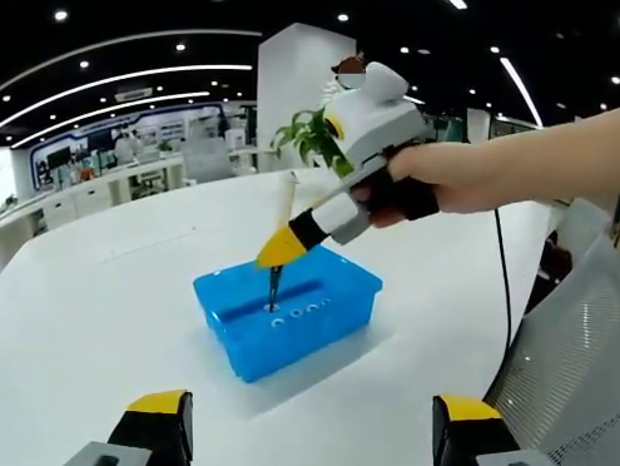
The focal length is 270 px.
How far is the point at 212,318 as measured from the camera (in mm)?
209

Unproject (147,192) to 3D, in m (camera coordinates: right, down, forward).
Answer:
(-2.712, -0.764, 3.792)

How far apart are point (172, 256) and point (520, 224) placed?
3.203 feet

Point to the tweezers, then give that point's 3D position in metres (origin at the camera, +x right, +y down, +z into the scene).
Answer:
[273,287], at (-0.033, 0.049, 0.236)

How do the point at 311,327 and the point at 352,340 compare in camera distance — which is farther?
the point at 352,340

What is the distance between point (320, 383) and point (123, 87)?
18.470 feet

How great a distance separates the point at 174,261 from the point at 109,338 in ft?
0.66

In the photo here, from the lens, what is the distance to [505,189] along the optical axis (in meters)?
0.16

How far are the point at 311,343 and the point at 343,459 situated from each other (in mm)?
112

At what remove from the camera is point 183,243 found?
0.49 metres

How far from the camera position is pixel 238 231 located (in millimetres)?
542

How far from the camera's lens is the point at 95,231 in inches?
23.55

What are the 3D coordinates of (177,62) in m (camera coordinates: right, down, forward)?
(-2.201, -2.961, 3.345)

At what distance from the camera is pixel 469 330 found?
258mm

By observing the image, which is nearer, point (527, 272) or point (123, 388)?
point (123, 388)

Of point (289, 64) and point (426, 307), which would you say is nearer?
point (426, 307)

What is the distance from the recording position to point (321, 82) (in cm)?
270.0

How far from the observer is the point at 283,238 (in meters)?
0.21
